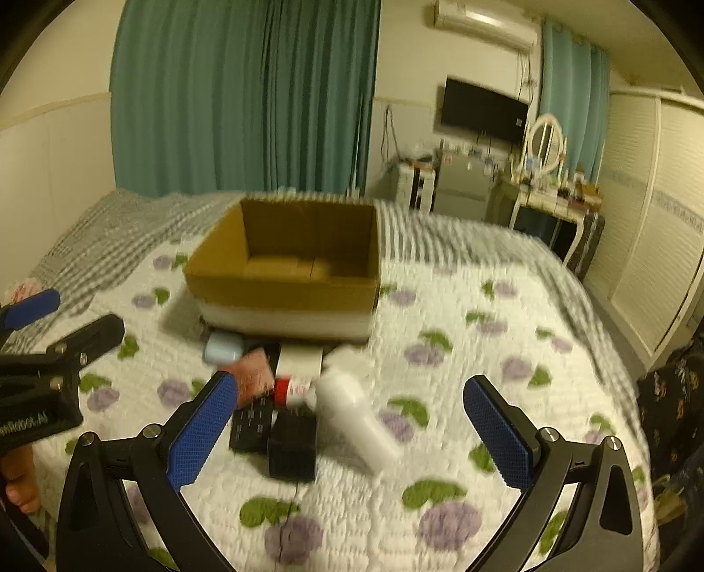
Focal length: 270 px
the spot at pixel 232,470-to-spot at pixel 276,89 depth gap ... 1.602 m
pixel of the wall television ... 484,110
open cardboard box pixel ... 286,291
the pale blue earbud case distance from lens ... 0.306 m
